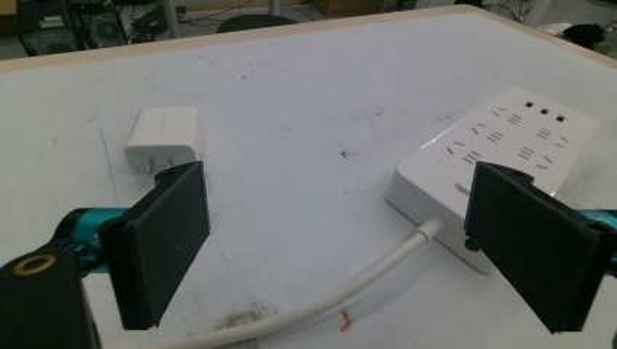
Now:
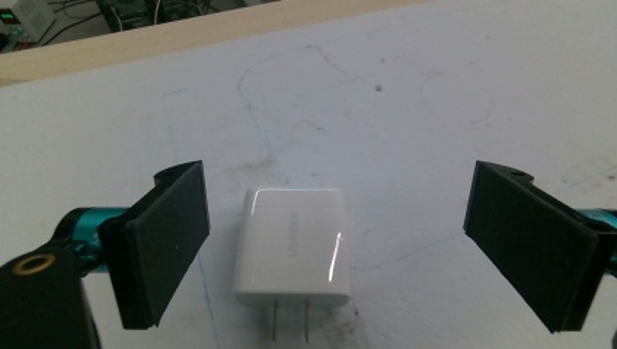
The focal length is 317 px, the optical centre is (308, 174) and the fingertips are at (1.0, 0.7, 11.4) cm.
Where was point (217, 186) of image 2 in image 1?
[124, 124]
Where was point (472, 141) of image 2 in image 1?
[299, 101]
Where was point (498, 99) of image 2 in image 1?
[321, 81]
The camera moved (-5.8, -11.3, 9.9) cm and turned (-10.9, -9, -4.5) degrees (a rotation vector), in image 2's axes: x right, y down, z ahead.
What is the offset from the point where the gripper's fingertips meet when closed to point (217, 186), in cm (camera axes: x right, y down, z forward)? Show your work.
In image 1: (124, 124)
Lens distortion: small
Corrected for the turn = (124, 124) rotated by (10.9, 9, 4.5) degrees = (185, 53)
Disparity in y = 53 - 186 = -133 px
Pixels from centre = 53 - 174 = -121 px
Depth = (focal length · move down - pixels from centre · move ahead) / disparity = (317 · (-11.3) - (-121) · 9.9) / (-133) = (-3582.1 - (-1197.9)) / (-133) = -2384.2 / (-133) = 17.9 cm
Right of the camera = (x - centre x) · depth / focal length = (217 - 308) · 17.9 / 317 = -5.1 cm
Down from the camera = (y - centre y) · depth / focal length = (186 - 174) · 17.9 / 317 = 0.7 cm
Offset = (right, down, depth) - fingertips = (-5.1, 0.7, 17.9) - (1.0, 0.7, 11.4) = (-6.1, 0.0, 6.5) cm
Between the fingers? no
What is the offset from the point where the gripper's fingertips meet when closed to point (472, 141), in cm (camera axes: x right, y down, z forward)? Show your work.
In image 1: (299, 101)
Lens distortion: small
Corrected for the turn = (299, 101) rotated by (10.9, 9, 4.5) degrees = (359, 34)
Disparity in x = 359 - 472 = -113 px
Pixels from centre = 359 - 308 = 51 px
Depth = (focal length · move right - pixels from centre · move ahead) / disparity = (317 · (-5.8) - 51 · 9.9) / (-113) = (-1838.6 - 504.9) / (-113) = -2343.5 / (-113) = 20.7 cm
Right of the camera = (x - centre x) · depth / focal length = (472 - 308) · 20.7 / 317 = 10.7 cm
Down from the camera = (y - centre y) · depth / focal length = (141 - 174) · 20.7 / 317 = -2.2 cm
Offset = (right, down, depth) - fingertips = (10.7, -2.2, 20.7) - (1.0, 0.7, 11.4) = (9.7, -2.9, 9.3) cm
Between the fingers? no
